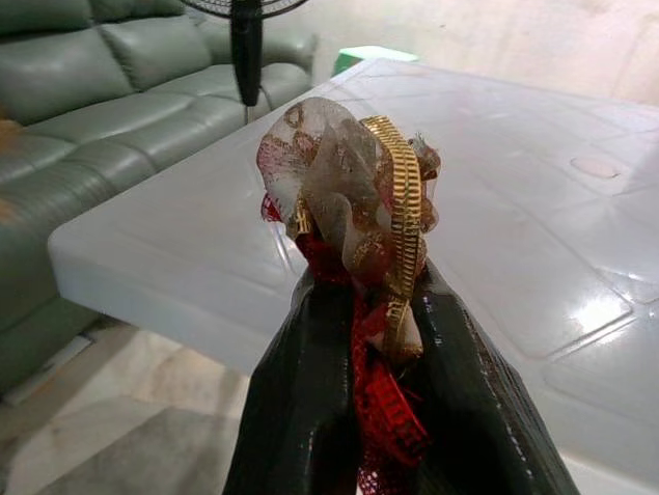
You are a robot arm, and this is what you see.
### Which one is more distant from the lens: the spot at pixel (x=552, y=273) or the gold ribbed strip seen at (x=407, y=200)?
The spot at pixel (x=552, y=273).

